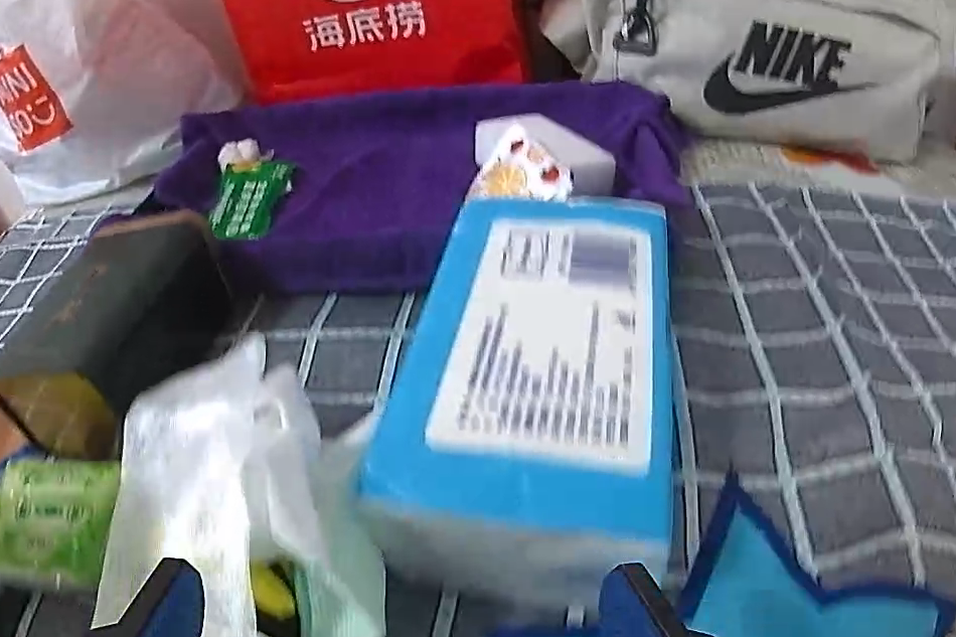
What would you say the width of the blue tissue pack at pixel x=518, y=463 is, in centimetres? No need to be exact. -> 9 centimetres.
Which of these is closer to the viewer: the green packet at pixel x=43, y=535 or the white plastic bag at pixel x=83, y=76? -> The green packet.
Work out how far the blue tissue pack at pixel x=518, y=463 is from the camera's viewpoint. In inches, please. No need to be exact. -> 7 inches.
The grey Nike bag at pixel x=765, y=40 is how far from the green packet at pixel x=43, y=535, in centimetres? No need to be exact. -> 51 centimetres.
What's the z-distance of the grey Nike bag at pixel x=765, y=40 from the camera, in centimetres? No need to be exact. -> 32 centimetres.
